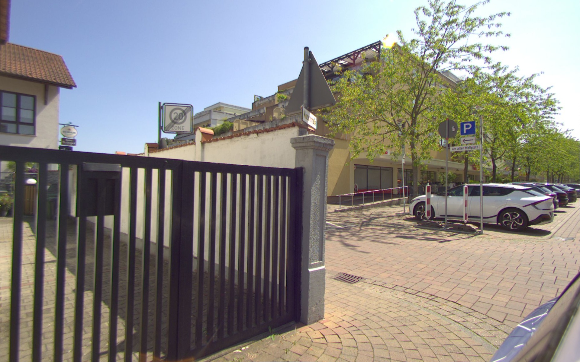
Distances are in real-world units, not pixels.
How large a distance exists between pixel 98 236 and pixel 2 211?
7.97 metres

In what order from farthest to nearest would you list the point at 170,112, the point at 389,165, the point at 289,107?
the point at 389,165, the point at 170,112, the point at 289,107

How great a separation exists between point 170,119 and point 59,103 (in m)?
15.4

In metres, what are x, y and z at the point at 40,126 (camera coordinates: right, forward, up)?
(-13.90, 16.97, 2.77)

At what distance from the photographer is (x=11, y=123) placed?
16.2 metres

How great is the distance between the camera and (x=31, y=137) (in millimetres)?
16683

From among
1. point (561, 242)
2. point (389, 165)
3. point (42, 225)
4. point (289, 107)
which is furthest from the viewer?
point (389, 165)

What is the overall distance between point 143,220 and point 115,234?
6.09 ft

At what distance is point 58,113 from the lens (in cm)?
1755

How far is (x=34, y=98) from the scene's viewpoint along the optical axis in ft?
55.4

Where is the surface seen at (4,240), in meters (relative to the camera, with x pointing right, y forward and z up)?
(-7.65, 8.14, -1.64)

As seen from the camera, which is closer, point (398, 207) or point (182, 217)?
point (182, 217)

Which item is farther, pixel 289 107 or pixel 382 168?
pixel 382 168

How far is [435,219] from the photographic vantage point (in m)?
12.3

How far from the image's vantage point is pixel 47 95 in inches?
674

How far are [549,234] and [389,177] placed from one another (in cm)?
1558

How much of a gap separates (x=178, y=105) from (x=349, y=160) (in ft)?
50.8

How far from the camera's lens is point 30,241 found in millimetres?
7927

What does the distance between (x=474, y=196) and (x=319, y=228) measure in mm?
5860

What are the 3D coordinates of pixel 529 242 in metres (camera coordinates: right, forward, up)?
(6.40, 7.90, -1.64)

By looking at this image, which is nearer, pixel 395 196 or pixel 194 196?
pixel 194 196

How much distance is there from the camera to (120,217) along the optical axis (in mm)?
7871

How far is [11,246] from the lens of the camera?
7.09m
